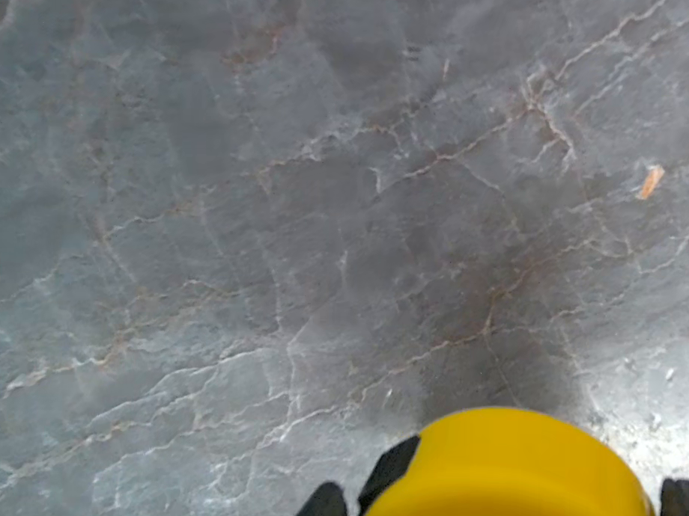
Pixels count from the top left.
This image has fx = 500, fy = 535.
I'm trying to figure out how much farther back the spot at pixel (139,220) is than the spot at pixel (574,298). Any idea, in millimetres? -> 31 mm.
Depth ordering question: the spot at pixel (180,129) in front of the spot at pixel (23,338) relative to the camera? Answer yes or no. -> Yes.
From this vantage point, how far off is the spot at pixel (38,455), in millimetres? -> 175 mm.
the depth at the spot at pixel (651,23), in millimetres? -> 101 mm.
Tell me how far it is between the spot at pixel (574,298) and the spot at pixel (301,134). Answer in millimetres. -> 79 mm.
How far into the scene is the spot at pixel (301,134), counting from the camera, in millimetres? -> 133 mm.
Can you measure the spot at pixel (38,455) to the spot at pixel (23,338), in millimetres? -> 32 mm.
